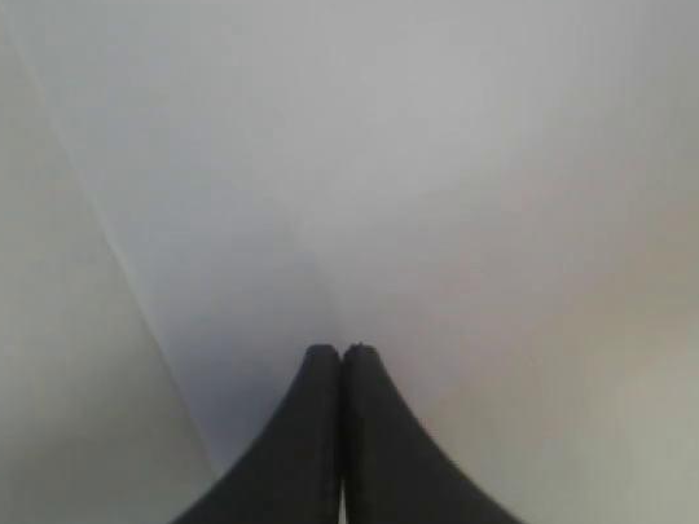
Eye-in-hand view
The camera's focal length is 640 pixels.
[INFO] farthest of the spot at column 391, row 105 and the spot at column 282, row 518: spot at column 391, row 105
[INFO] farthest of the spot at column 250, row 435 and the spot at column 548, row 377: spot at column 548, row 377
[INFO] farthest of the spot at column 216, row 435 and the spot at column 381, row 17: spot at column 381, row 17
[INFO] the spot at column 282, row 518 / the spot at column 250, row 435 distance (millimetres): 55
[INFO] point-to-point distance the spot at column 216, row 435–the spot at column 447, row 207 (millimetres): 74
[INFO] camera range to the spot at column 447, row 207 (millimetres): 153
[INFO] direct distance the spot at column 548, row 377–the spot at column 381, row 17 (millimetres): 97
